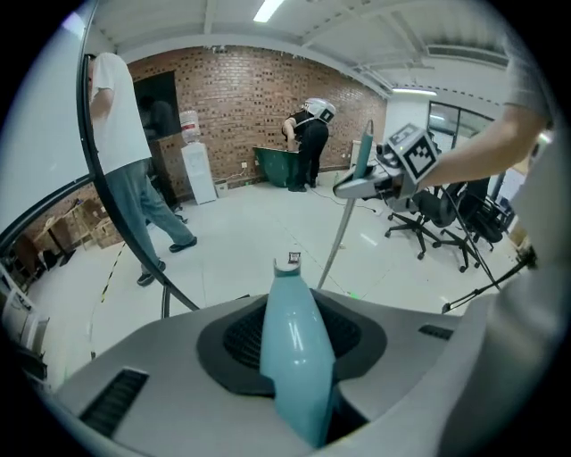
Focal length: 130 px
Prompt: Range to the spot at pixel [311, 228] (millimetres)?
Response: 1268

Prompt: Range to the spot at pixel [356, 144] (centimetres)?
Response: 294.7

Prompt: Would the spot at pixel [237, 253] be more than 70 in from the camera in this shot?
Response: No.

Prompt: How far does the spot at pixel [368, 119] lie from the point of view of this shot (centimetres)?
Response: 280.8

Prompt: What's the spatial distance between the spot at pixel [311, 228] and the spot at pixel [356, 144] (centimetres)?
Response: 315.6

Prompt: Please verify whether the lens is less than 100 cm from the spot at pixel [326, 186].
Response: No.

